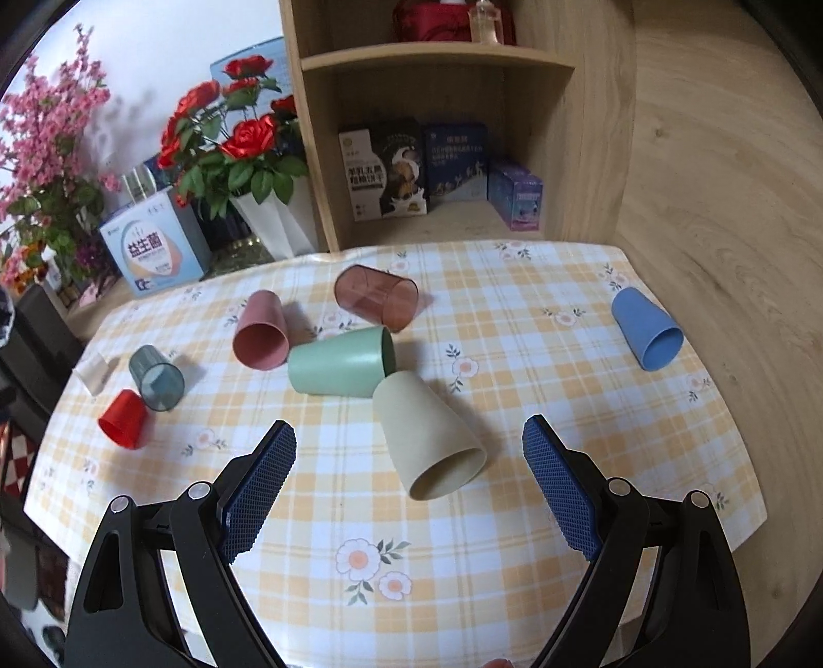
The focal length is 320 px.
How broad is the green cup @ (340, 363)? [centimeters] Format: JSON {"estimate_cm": 6.3}
how long is the green cup @ (340, 363) actually, not in the image
[centimeters] Format: JSON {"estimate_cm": 11.4}
checking depth order, the beige cup @ (427, 434) or the green cup @ (340, 363) nearer the camera? Format: JSON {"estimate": "beige cup"}
Camera-to-table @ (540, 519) range? [centimeters] Format: JSON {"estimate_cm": 22.9}
